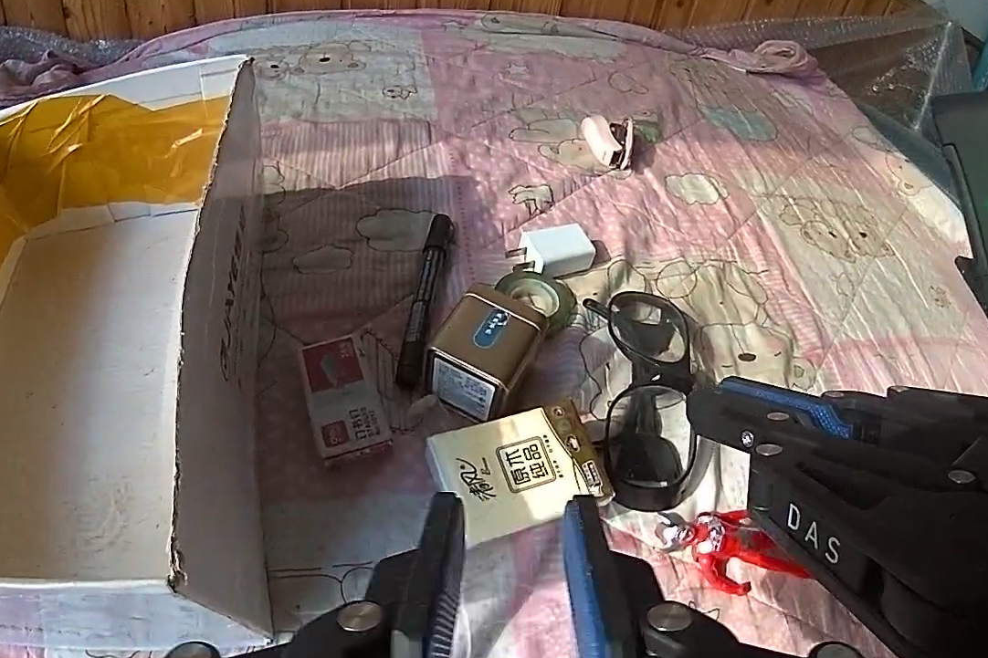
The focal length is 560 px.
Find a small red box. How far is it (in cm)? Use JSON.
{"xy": [343, 404], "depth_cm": 28.0}
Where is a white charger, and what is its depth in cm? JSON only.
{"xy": [558, 254], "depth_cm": 36.6}
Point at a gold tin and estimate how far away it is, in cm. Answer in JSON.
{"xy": [480, 345], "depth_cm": 27.8}
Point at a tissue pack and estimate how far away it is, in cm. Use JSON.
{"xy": [512, 468], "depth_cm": 25.4}
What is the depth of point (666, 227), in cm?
43.1
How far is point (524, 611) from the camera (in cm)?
24.8
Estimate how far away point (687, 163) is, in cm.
49.6
